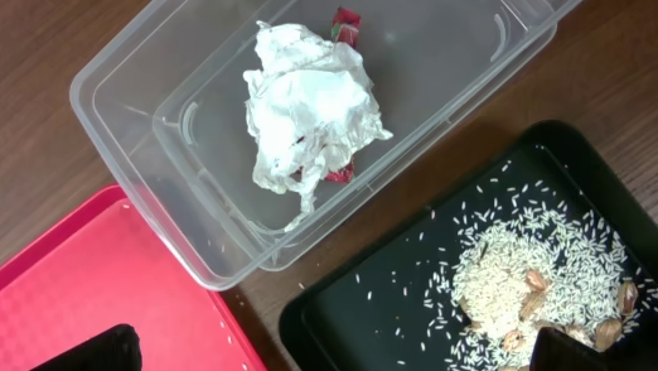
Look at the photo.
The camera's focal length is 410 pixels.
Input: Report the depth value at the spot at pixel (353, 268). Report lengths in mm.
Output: 348 mm.
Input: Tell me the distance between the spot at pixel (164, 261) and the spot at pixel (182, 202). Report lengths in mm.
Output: 93 mm.
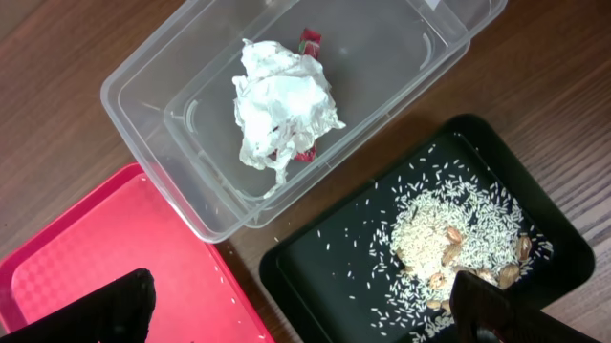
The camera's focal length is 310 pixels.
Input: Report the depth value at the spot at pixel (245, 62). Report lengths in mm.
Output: 316 mm.
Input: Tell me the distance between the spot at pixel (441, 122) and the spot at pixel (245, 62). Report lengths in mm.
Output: 218 mm.
